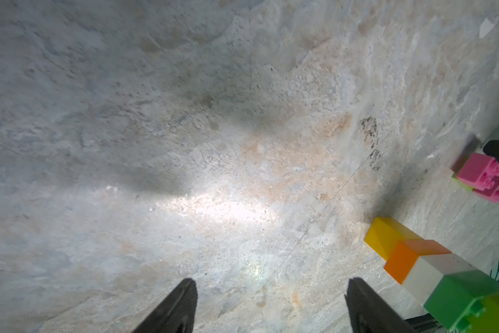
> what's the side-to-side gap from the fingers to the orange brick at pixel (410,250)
Right 12 centimeters
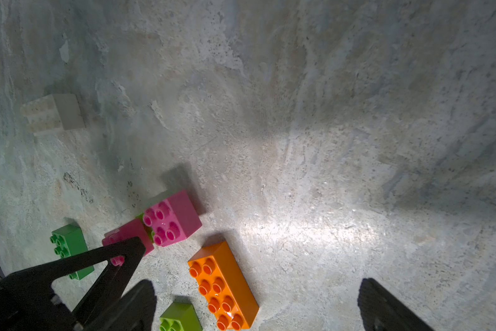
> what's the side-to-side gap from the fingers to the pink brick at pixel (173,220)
Left 6 centimeters
